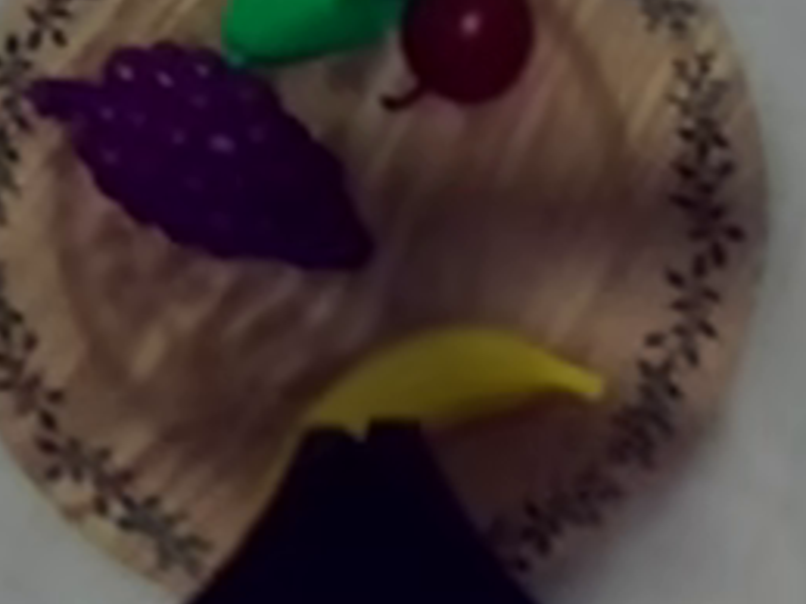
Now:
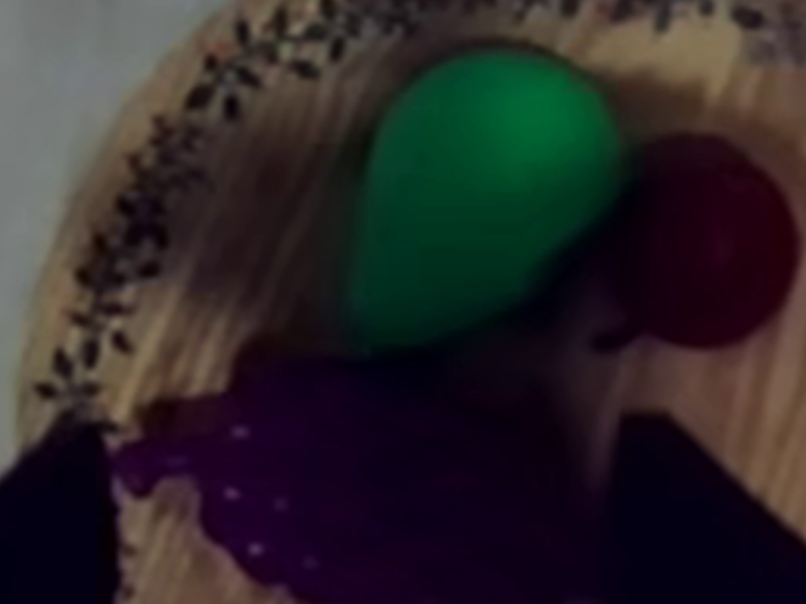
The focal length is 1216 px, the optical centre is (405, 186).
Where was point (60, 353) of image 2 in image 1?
[13, 36]
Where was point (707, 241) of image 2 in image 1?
[466, 4]
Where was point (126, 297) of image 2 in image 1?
[71, 7]
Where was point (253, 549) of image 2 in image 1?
[107, 157]
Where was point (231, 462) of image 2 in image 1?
[112, 91]
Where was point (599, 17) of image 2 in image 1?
out of view
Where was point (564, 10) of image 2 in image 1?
out of view
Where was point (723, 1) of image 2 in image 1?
out of view
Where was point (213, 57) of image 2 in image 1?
out of view
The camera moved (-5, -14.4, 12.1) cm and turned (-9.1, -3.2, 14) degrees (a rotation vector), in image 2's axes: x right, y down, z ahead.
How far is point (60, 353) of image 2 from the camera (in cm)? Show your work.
In image 1: (13, 36)
Lens distortion: too large to triangulate
Estimated depth ~ 34.1 cm
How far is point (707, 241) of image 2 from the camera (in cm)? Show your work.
In image 1: (466, 4)
Lens distortion: small
Without the rotation = (466, 4) rotated by (9.1, 3.2, -14) degrees = (465, -218)
Shift in y = -218 - 241 = -459 px
Pixels from centre = -218 - 186 = -404 px
Depth = (focal length * move down - pixels from centre * move ahead) / shift = (1216 * (-14.4) - (-404) * 12.1) / (-459) = (-17510.4 - (-4888.4)) / (-459) = -12622 / (-459) = 27.5 cm
